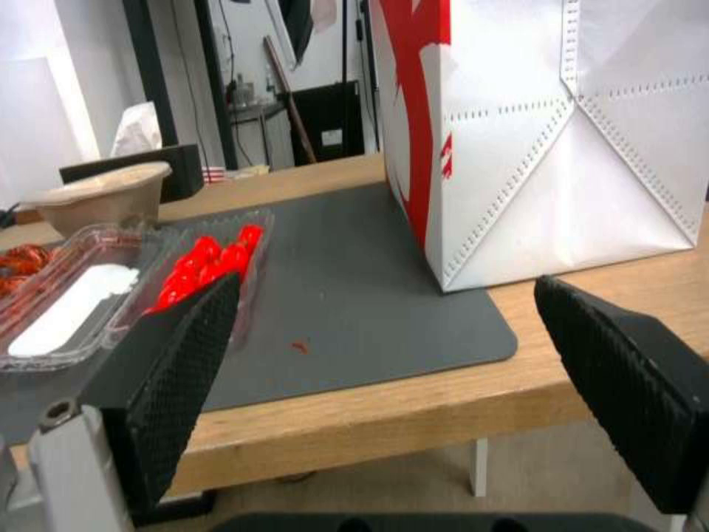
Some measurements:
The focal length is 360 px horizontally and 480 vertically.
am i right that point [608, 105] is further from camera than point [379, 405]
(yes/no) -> Yes.
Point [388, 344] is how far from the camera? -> It's about 23.6 cm away.
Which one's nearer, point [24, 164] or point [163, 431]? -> Point [163, 431] is the nearer one.
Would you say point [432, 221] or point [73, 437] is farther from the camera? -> Farther: point [432, 221]
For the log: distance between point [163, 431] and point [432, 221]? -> That's roughly 22.9 cm.
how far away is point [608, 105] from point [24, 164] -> roughly 101.3 cm
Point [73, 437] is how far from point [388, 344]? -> Around 18.9 cm, point to point.
